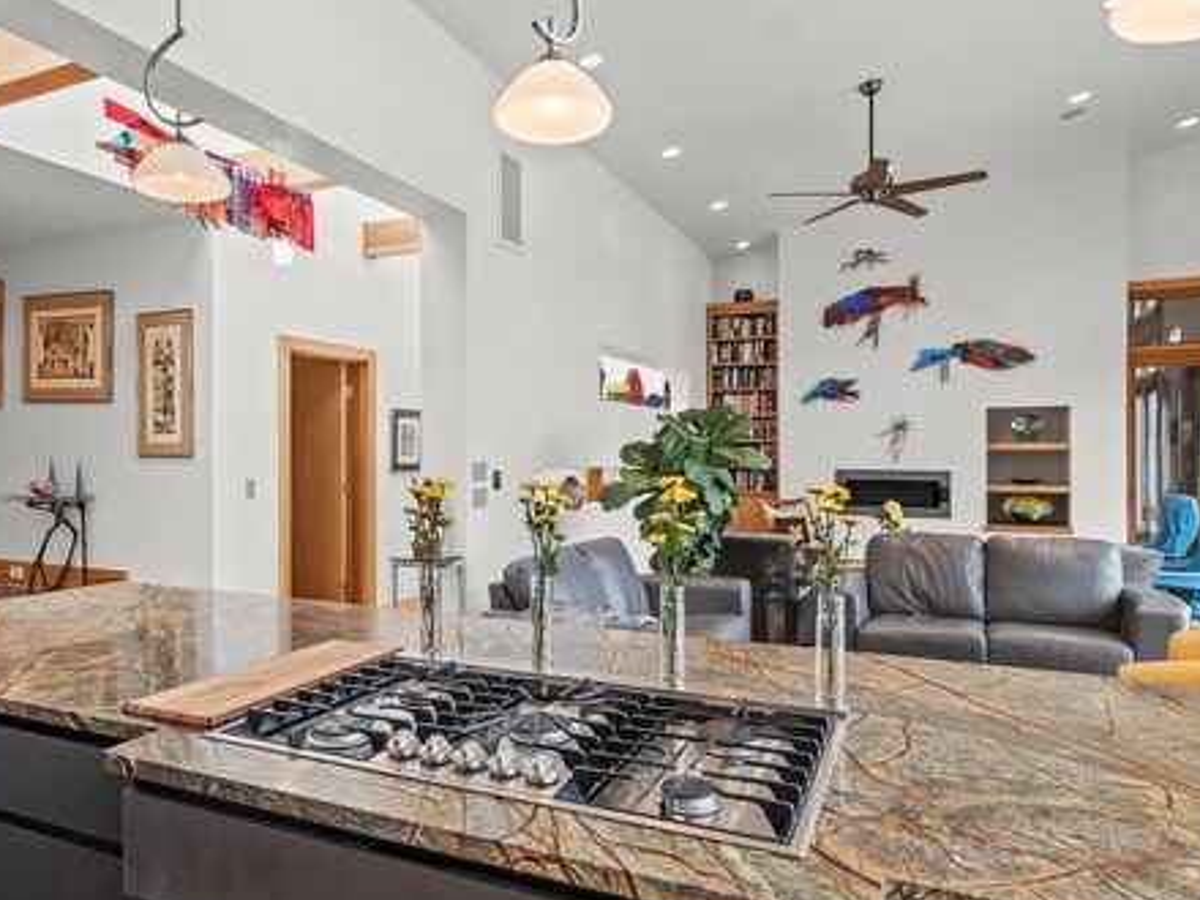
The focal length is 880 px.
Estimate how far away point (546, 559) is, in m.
1.75
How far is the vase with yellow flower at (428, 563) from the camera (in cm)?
189.6
